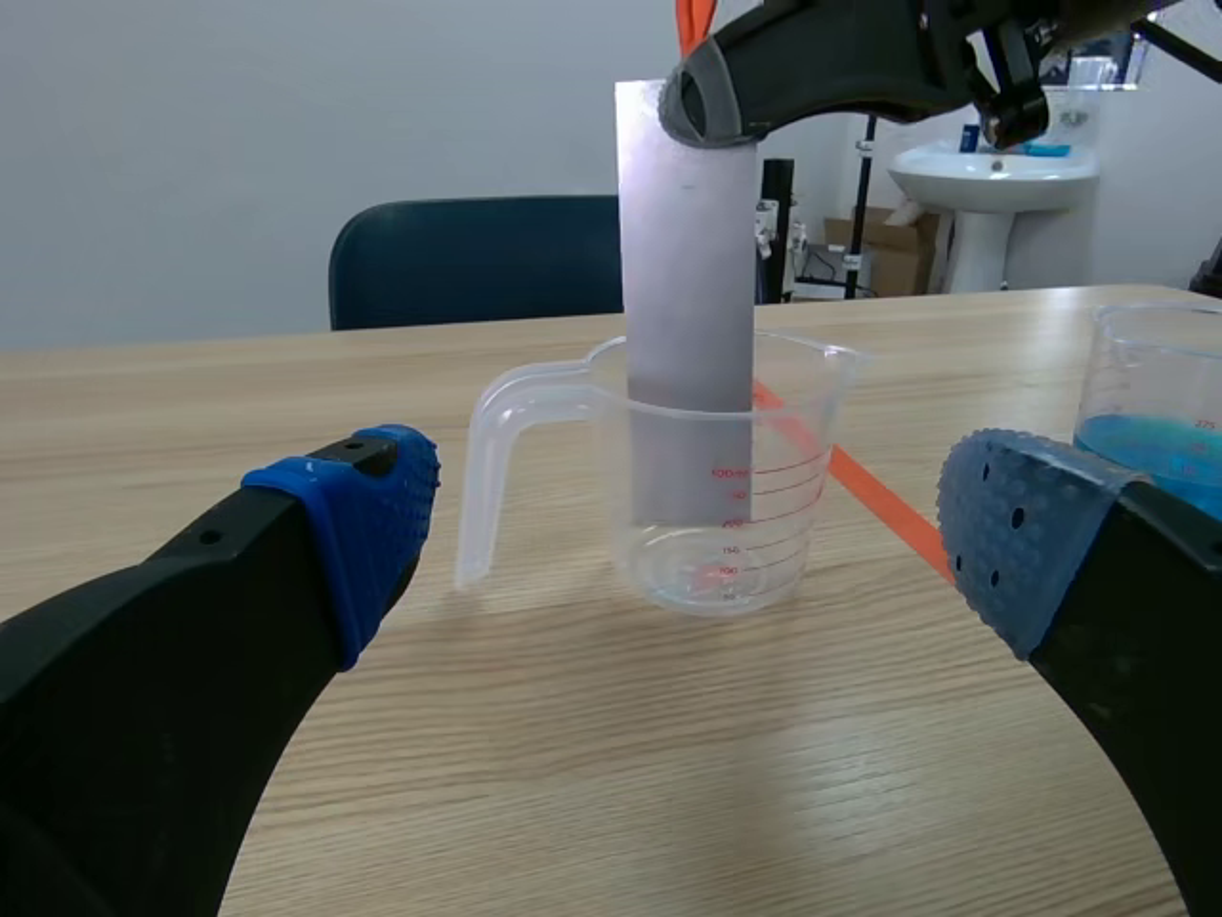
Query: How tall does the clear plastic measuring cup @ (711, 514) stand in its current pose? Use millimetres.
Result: 89
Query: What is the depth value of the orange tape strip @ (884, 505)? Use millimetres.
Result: 356
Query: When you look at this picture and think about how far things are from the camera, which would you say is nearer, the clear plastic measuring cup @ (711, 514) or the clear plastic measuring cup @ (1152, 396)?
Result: clear plastic measuring cup @ (711, 514)
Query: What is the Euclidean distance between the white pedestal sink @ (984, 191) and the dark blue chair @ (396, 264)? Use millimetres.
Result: 1580
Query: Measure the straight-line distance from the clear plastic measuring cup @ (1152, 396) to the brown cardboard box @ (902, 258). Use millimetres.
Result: 1802
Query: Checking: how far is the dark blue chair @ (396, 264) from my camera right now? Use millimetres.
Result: 658
